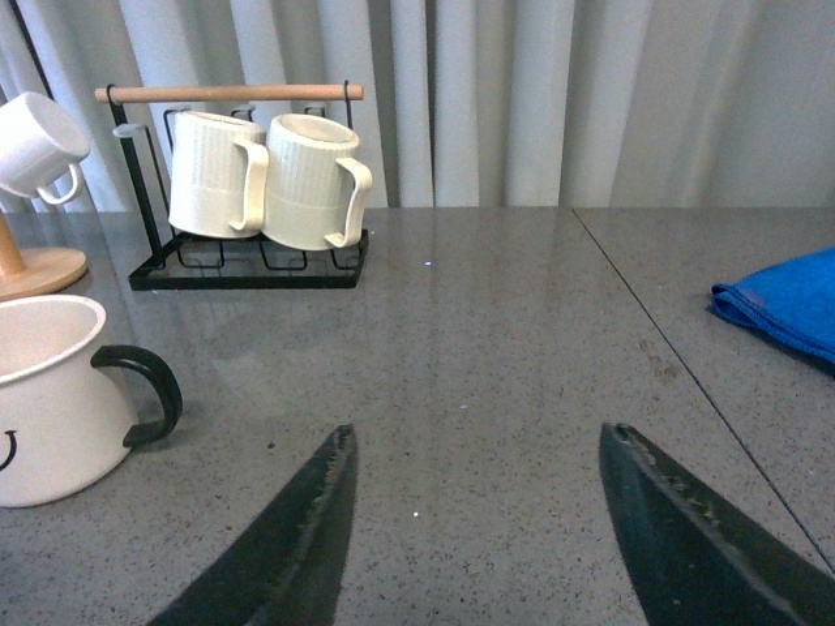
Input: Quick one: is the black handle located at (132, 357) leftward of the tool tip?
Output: yes
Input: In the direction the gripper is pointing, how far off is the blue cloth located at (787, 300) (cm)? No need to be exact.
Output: 31
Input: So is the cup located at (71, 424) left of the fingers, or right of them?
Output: left
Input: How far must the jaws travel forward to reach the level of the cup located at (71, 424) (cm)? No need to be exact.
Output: 13
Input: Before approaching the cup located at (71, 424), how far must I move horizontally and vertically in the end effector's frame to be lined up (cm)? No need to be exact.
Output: 19 to the left, 11 down
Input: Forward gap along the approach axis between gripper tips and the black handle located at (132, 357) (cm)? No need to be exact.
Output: 15
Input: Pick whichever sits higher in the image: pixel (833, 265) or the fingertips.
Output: pixel (833, 265)
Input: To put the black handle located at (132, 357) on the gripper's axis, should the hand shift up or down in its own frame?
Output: down
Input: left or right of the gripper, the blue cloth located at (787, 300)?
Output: right
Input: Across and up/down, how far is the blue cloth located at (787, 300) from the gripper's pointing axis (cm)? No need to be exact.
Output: 30 to the right, 13 down
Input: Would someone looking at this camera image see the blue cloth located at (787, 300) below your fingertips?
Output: no
